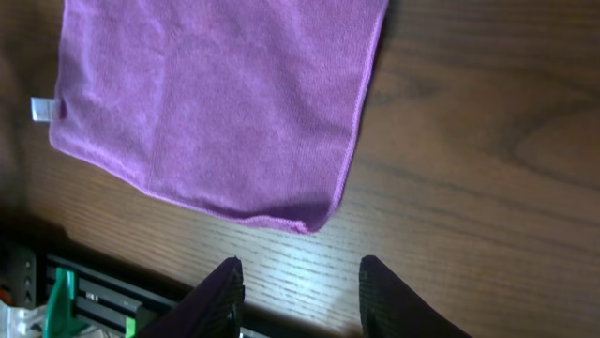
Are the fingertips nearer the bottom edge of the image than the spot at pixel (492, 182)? Yes
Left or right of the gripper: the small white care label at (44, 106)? Left
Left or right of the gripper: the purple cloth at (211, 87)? Left
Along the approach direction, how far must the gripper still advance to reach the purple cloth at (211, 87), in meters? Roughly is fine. 0.18 m
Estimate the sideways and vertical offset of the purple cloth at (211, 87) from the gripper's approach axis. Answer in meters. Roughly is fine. 0.07 m to the left, 0.03 m up
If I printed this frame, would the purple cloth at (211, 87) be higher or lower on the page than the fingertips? Higher
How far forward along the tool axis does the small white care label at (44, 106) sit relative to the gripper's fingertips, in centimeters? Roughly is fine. 21 cm
